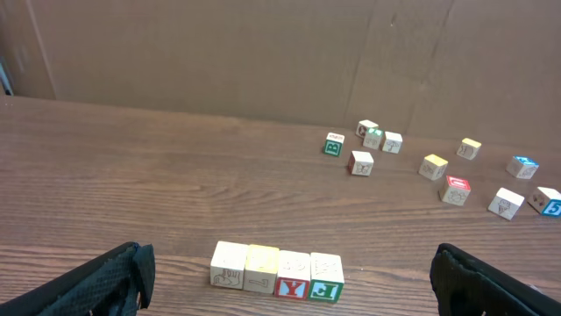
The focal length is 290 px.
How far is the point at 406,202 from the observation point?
0.420m

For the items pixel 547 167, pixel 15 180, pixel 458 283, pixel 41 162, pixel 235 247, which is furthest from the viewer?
pixel 547 167

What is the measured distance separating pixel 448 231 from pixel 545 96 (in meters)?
0.471

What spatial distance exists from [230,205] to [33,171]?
0.273 m

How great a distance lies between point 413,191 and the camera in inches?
17.55

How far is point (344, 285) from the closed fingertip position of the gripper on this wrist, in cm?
22.0

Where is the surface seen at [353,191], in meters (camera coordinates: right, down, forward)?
(0.108, 0.049, 0.427)

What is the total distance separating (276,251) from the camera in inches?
10.71

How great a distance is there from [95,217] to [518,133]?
83.3cm

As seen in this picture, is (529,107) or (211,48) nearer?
(211,48)

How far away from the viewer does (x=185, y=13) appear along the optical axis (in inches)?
20.91

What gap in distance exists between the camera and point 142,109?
59.8 cm

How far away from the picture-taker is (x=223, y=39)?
1.806 ft

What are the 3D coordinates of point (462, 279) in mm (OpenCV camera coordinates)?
(48, 32, 75)

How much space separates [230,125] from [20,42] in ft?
1.555

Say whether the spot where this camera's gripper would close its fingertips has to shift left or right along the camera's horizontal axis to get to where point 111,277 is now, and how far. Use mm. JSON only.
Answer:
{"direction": "left", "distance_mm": 48}

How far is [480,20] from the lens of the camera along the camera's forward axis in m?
0.525

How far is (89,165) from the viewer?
408mm

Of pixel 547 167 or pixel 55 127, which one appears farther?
pixel 547 167

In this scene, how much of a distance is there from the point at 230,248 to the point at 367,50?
0.463 meters

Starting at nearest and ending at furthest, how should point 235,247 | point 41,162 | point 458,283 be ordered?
point 458,283 → point 235,247 → point 41,162

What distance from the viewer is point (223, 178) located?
0.418 meters

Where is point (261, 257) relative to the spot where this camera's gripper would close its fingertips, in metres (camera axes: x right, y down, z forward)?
(-0.017, 0.058, 0.169)

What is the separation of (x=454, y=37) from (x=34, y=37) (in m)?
0.839

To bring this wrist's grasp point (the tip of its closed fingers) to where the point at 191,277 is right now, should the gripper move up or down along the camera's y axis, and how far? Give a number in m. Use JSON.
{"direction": "down", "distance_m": 0.081}

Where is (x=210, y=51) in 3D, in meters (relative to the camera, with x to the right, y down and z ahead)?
(-0.140, -0.212, 0.563)

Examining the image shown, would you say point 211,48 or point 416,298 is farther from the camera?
point 211,48
